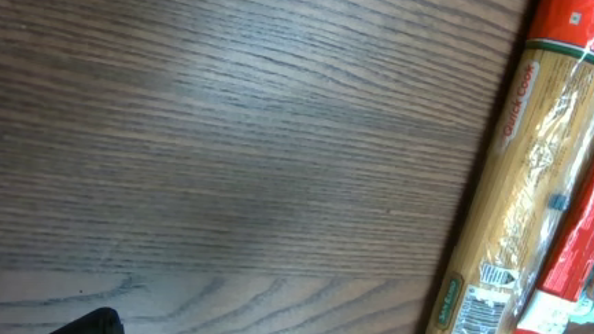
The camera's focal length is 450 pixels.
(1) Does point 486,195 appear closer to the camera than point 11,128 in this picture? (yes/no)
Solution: no
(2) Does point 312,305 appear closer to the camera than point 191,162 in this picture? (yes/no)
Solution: no
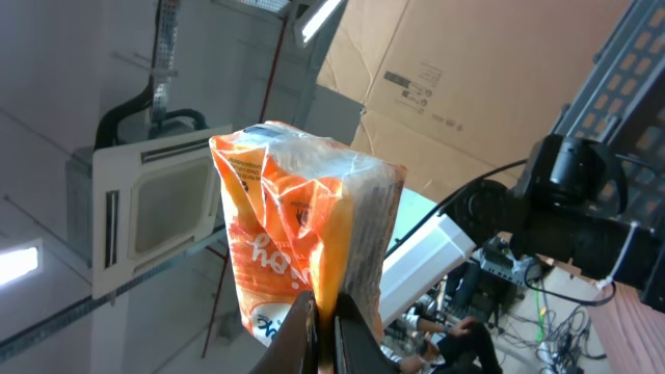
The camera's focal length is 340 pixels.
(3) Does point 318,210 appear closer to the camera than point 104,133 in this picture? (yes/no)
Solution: yes
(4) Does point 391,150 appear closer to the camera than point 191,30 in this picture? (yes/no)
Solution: yes
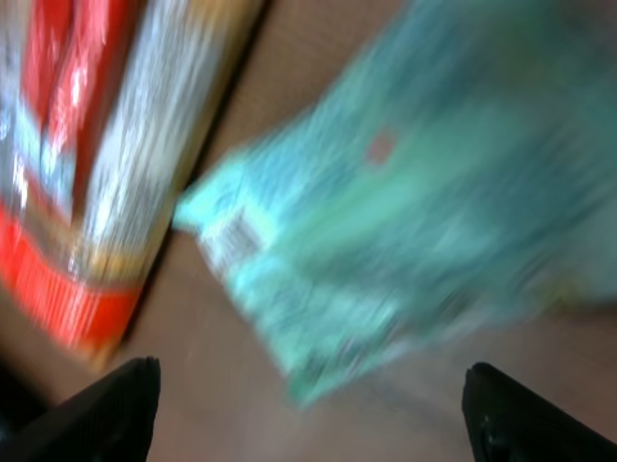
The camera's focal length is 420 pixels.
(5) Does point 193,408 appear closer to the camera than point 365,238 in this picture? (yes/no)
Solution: no
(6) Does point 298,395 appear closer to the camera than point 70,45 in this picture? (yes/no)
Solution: no
